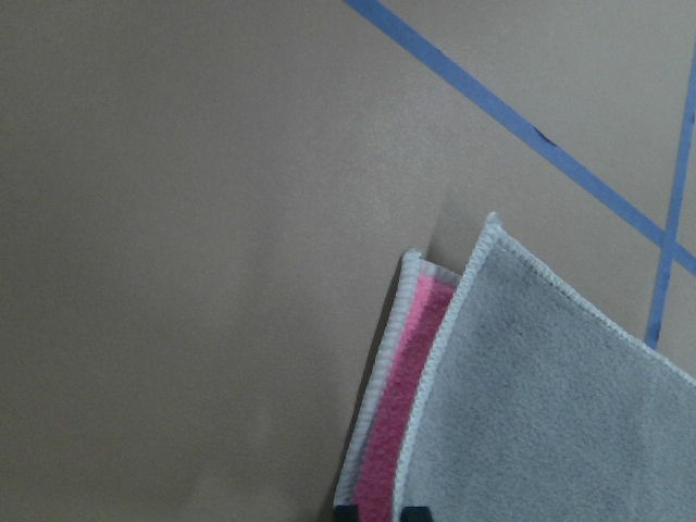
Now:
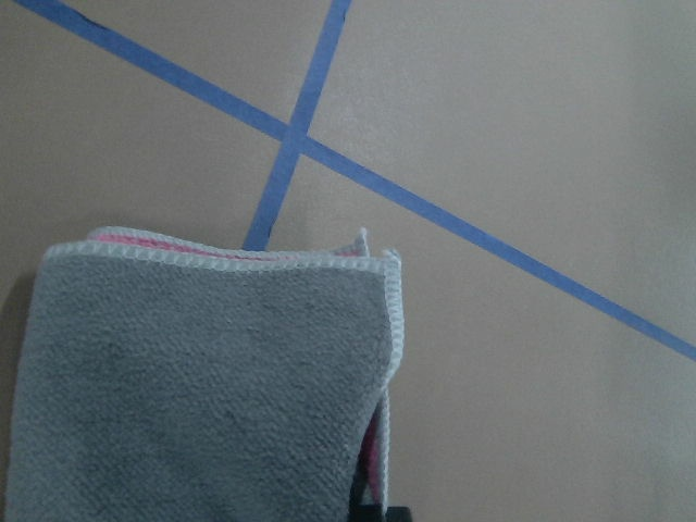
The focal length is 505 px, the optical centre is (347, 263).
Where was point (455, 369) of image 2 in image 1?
out of view
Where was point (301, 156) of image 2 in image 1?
[673, 260]
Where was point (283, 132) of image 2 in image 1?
[662, 238]
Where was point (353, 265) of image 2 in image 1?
out of view
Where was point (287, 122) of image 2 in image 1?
[664, 228]
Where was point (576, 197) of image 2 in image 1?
out of view
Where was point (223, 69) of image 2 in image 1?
[624, 180]
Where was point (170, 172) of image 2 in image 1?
[600, 283]
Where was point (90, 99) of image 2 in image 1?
[552, 217]
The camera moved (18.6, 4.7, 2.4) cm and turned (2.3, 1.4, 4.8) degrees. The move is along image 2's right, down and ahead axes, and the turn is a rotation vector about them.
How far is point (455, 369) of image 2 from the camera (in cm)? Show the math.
In image 1: out of view, so can't triangulate
Estimated depth ≈ 26.2 cm
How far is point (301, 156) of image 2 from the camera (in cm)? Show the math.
In image 1: (673, 260)
Lens distortion: small
Corrected for the turn = (673, 260) rotated by (-2.3, -1.4, -4.8) degrees = (655, 254)
Parallax in x = 655 − 301 = 354 px
Pixels from centre = 655 − 347 = 308 px
Depth = (focal length × move right − pixels from centre × move ahead) / parallax = (505 × 18.6 − 308 × 2.4) / 354 = (9393 − 739.2) / 354 = 8653.8 / 354 = 24.4 cm
